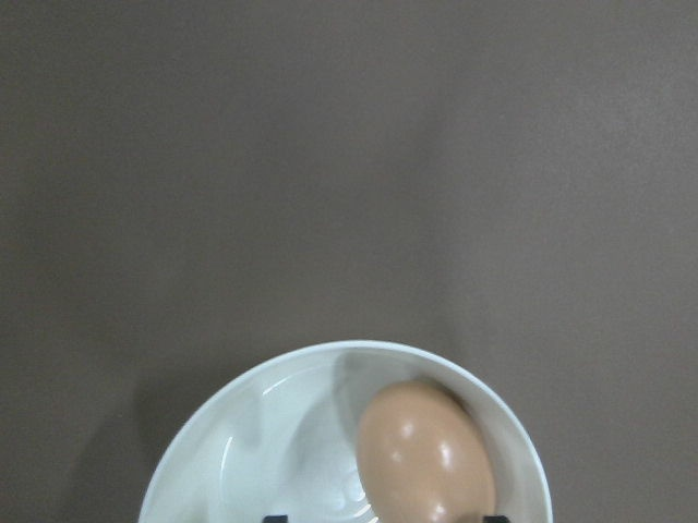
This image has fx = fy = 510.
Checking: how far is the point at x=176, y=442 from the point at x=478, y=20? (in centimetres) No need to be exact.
The actual distance between the point at x=176, y=442 and the point at x=478, y=20 is close to 17 cm.
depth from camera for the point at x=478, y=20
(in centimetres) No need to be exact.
In camera coordinates, the point at x=478, y=20 has a depth of 19 cm.
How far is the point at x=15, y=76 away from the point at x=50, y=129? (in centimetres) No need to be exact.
The estimated distance from the point at x=50, y=129 to the point at x=15, y=76 is 2 cm.
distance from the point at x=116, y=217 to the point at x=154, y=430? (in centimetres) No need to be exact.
The straight-line distance between the point at x=116, y=217 and the point at x=154, y=430 is 8 cm.
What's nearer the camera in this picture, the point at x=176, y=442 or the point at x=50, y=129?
In the comparison between the point at x=176, y=442 and the point at x=50, y=129, the closer to the camera is the point at x=176, y=442.
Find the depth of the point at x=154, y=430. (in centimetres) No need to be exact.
In this image, the depth of the point at x=154, y=430 is roughly 18 cm.
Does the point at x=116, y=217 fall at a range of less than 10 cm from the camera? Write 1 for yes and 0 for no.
0
